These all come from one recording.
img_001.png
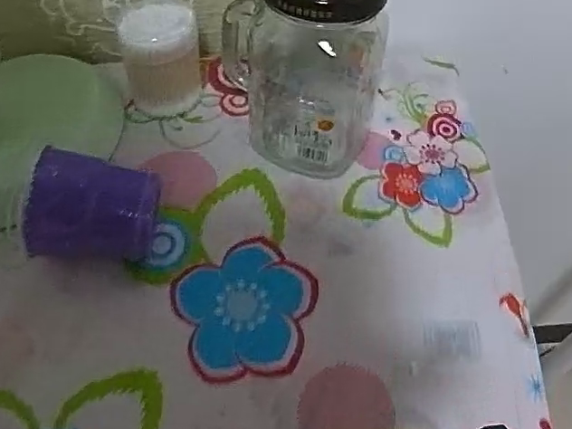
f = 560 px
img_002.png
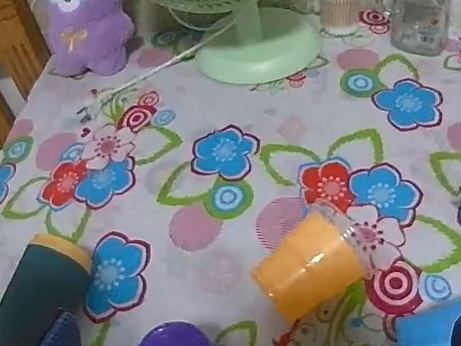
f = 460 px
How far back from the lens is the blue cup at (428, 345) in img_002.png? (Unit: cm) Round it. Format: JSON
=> {"answer_cm": 29}
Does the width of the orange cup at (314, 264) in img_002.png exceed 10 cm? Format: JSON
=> {"answer": false}
